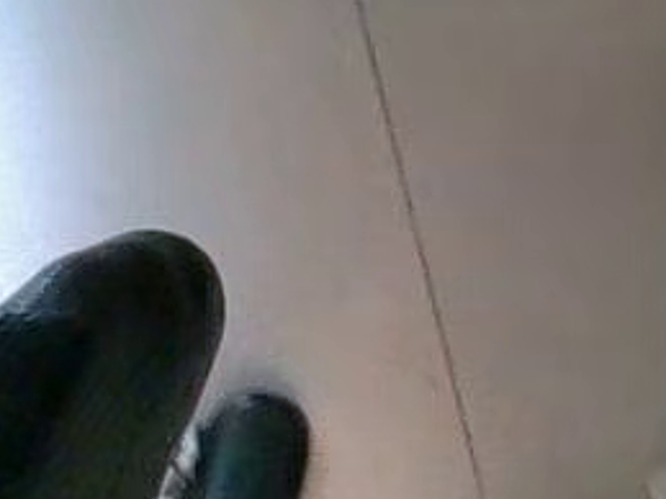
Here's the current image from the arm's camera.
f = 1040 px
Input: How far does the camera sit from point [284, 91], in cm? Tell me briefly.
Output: The camera's distance to point [284, 91] comes out to 61.5 cm.
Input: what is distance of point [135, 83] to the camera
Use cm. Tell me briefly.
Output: From the lens, point [135, 83] is about 61.3 cm away.
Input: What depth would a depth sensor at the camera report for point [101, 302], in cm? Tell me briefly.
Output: Measured from the camera, point [101, 302] is 8.7 cm away.
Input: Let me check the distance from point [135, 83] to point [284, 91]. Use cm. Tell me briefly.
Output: The 3D distance between point [135, 83] and point [284, 91] comes to 8.6 cm.
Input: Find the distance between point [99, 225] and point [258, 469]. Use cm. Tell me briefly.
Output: The Euclidean distance from point [99, 225] to point [258, 469] measures 17.0 cm.
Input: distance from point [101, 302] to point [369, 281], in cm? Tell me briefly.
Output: The distance of point [101, 302] from point [369, 281] is about 55.0 cm.
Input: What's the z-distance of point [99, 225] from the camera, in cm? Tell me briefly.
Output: From the lens, point [99, 225] is about 62.5 cm away.
